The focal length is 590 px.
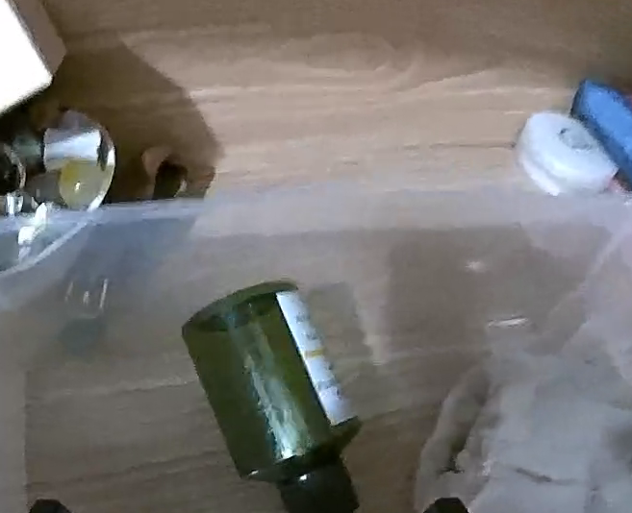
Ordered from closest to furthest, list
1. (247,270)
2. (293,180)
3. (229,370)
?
(229,370) → (247,270) → (293,180)

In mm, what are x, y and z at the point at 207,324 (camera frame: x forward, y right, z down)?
(173, -32, 20)

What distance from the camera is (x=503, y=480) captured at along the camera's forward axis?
157 millimetres

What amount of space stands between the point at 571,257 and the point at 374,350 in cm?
9.7

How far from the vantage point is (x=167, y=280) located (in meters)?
0.187

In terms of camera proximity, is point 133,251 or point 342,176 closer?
point 133,251

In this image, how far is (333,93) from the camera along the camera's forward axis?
298 millimetres

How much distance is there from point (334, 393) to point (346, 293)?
0.057 m

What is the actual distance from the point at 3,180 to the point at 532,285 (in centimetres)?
21.5

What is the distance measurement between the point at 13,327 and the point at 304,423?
107 mm

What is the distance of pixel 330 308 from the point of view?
226 mm

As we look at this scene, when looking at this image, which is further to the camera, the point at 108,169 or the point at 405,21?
the point at 405,21

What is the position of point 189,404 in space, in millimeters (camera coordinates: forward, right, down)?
(202, -45, 52)

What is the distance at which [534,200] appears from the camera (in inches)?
8.09

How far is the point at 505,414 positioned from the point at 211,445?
3.89 inches

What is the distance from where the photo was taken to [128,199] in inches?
9.03

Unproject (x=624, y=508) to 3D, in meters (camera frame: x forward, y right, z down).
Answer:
(0.138, 0.088, 0.065)

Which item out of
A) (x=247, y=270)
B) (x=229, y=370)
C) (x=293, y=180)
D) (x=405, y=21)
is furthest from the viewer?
(x=293, y=180)

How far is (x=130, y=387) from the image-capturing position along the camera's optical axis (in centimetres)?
20.2

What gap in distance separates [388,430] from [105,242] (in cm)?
12.1

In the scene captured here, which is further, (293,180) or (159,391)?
(293,180)

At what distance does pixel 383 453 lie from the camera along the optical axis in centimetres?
20.4

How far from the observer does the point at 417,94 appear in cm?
31.8
